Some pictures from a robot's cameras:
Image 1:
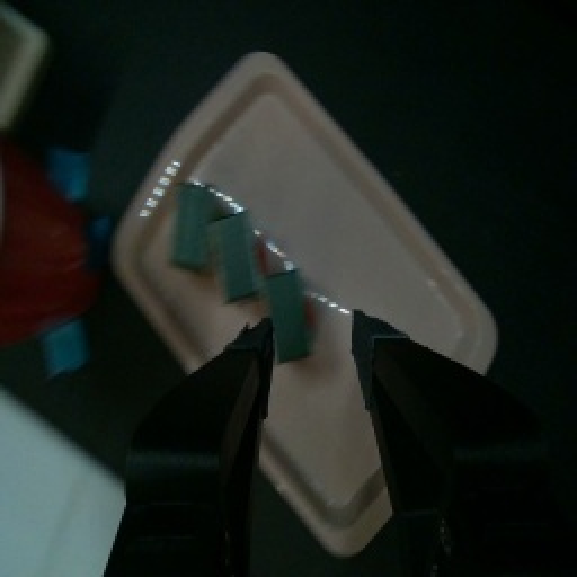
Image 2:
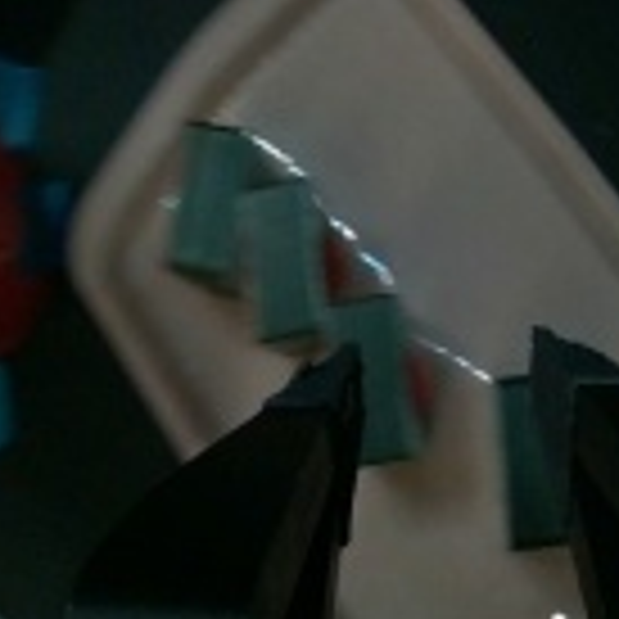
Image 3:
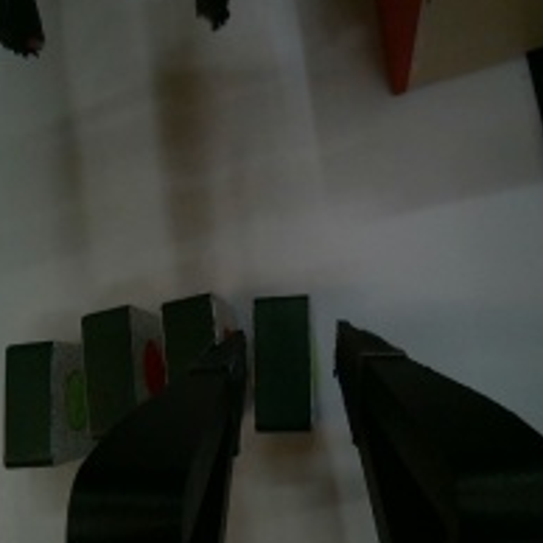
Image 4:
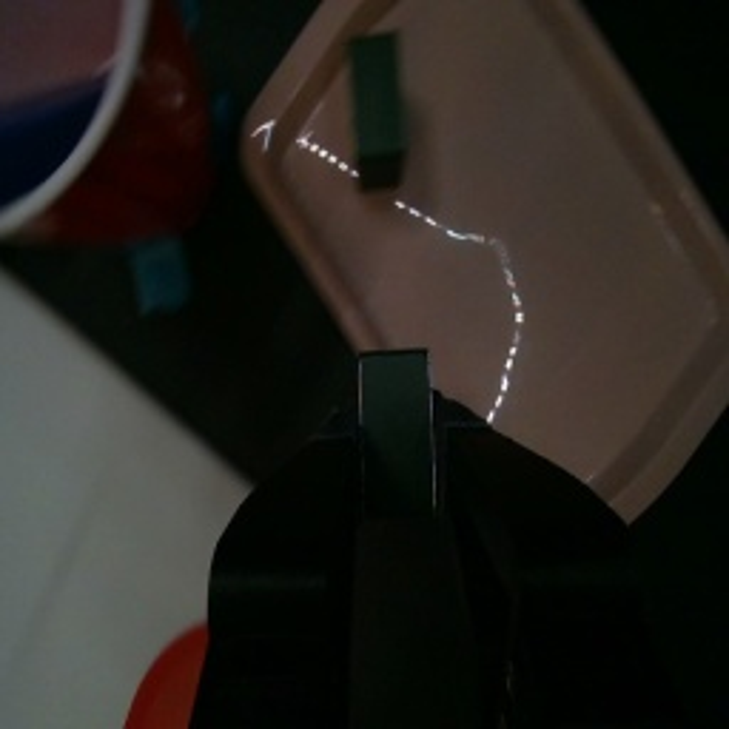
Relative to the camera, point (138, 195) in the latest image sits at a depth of 14.2 centimeters.
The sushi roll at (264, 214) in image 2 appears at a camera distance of 21.2 centimeters.
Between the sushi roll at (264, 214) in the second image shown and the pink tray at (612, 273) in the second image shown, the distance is 11.4 centimeters.
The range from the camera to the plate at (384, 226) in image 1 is 22.6 centimeters.
